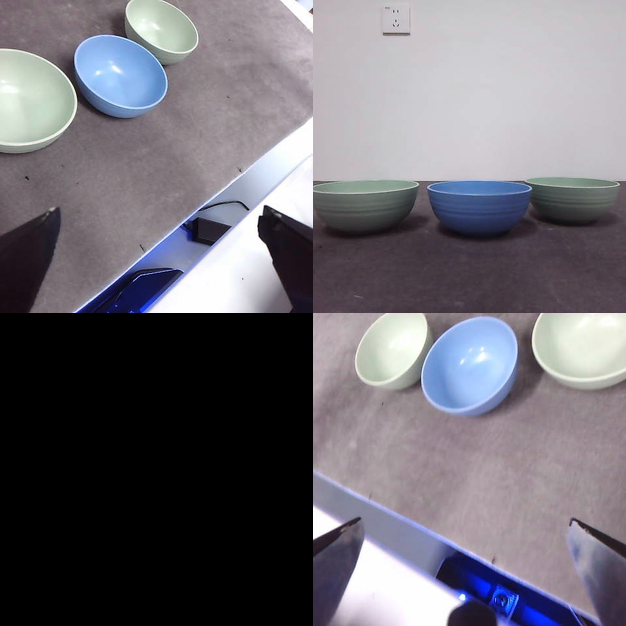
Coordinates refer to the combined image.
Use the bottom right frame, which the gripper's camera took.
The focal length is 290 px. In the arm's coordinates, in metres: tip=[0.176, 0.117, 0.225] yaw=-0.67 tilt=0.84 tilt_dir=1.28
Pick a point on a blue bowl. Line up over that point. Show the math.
Blue bowl: at (470, 364)
Where the gripper would land: (543, 564)
Offset right in the picture ≈ -0.078 m
Offset up in the picture ≈ 0.283 m
Picture right, in the arm's axes = (cos(yaw), sin(yaw)) = (cos(-0.67), sin(-0.67)) = (0.784, -0.621)
Picture up, in the arm's axes = (-sin(yaw), cos(yaw)) = (0.621, 0.784)
Move = offset right · picture right + offset up · picture up = -0.078 · (0.784, -0.621) + 0.283 · (0.621, 0.784) = (0.115, 0.270) m
New position = tip + move = (0.176, 0.117) + (0.115, 0.270) = (0.291, 0.387) m
Length of the move = √(0.115² + 0.270²) = 0.293 m
Lined up to begin with (within 0.02 m)? 0.293 ≥ 0.02, so no
